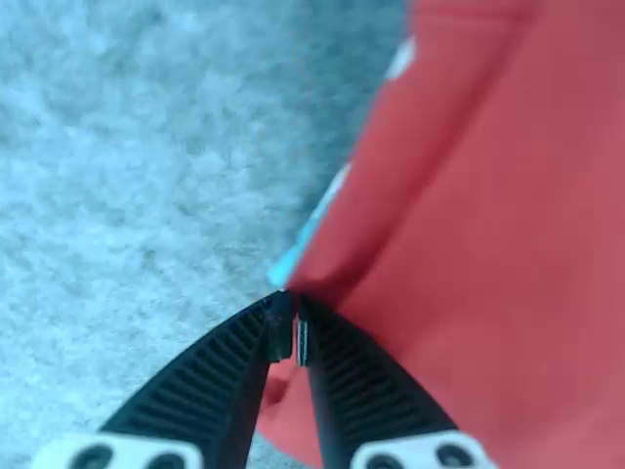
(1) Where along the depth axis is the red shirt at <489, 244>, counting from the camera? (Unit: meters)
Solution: around 0.132 meters
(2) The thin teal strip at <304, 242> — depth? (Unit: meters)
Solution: around 0.142 meters
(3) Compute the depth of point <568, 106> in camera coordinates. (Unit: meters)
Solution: around 0.114 meters
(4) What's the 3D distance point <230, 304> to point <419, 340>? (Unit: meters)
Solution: around 0.074 meters
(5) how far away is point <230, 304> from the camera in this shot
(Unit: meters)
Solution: around 0.174 meters
